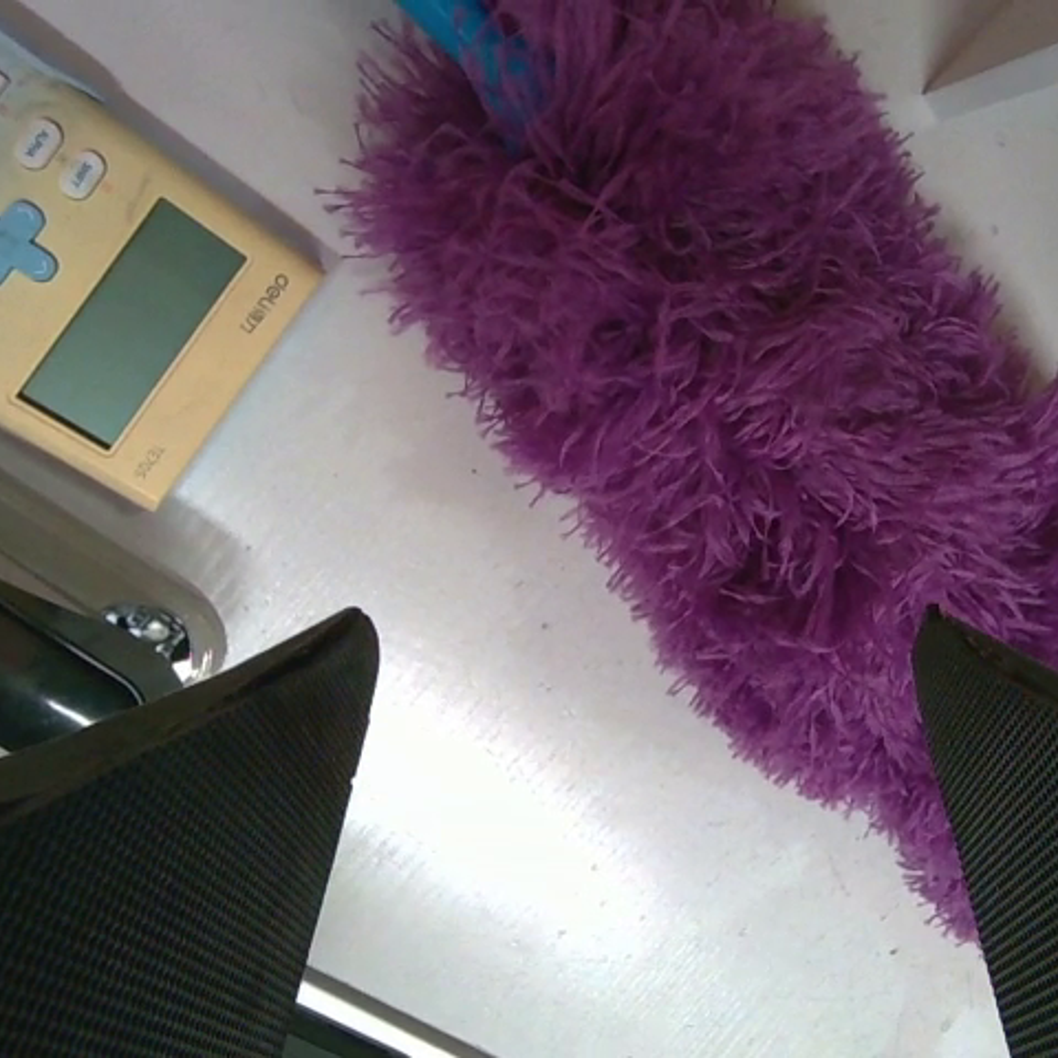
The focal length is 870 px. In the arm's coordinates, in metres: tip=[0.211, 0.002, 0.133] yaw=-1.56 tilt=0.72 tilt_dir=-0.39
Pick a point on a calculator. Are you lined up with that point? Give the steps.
Calculator: pixel (120, 298)
Spot straight below the gripper: (511, 501)
Error right in the image ≈ -0.096 m
Error up in the image ≈ 0.058 m
Image right, in the arm's axes = (cos(yaw), sin(yaw)) = (cos(-1.56), sin(-1.56)) = (0.011, -1.000)
Image up, in the arm's axes = (-sin(yaw), cos(yaw)) = (1.000, 0.011)
Move = error right * image right + error up * image up = -0.096 * (0.011, -1.000) + 0.058 * (1.000, 0.011) = (0.057, 0.097) m
Goal = tip + move = (0.211, 0.002) + (0.057, 0.097) = (0.268, 0.099) m
Distance to move = sqrt(0.057^2 + 0.097^2) = 0.113 m
Lined up (within 0.02 m)? 0.113 >= 0.02, so no
